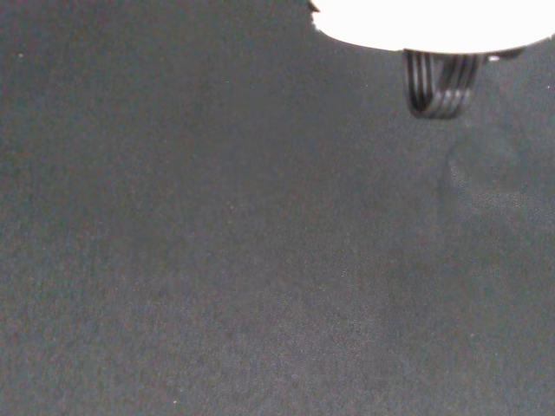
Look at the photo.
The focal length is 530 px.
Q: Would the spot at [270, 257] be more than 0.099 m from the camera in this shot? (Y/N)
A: Y.
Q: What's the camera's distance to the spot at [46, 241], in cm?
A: The camera is 22.9 cm from the spot at [46, 241].
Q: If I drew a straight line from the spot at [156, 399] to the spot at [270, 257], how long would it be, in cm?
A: 8.0 cm
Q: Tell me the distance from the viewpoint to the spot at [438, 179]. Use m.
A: Maybe 0.247 m.
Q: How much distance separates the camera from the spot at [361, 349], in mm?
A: I'd estimate 245 mm.
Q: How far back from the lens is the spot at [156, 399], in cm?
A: It's about 23.6 cm away.
